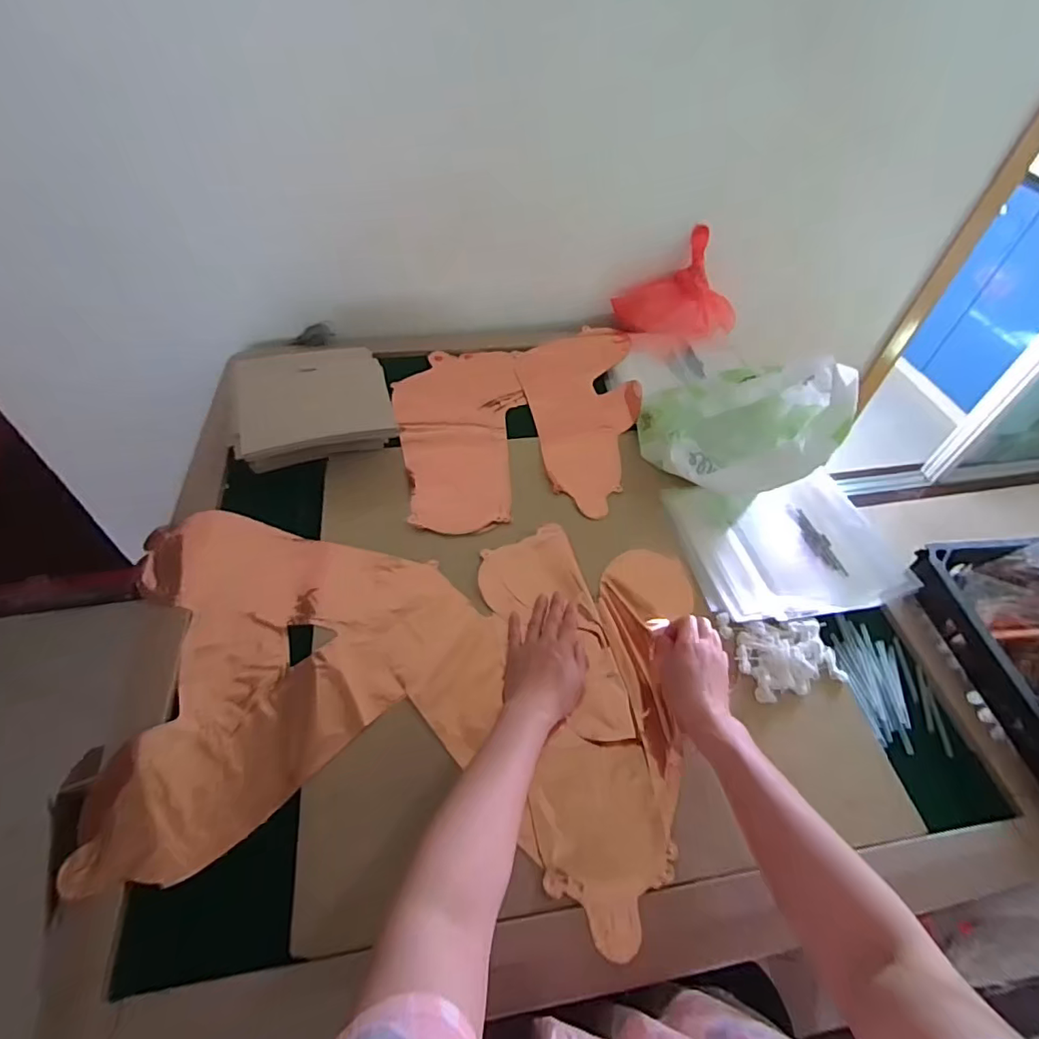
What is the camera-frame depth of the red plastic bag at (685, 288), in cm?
101.4
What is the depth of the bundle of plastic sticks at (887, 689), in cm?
63.5
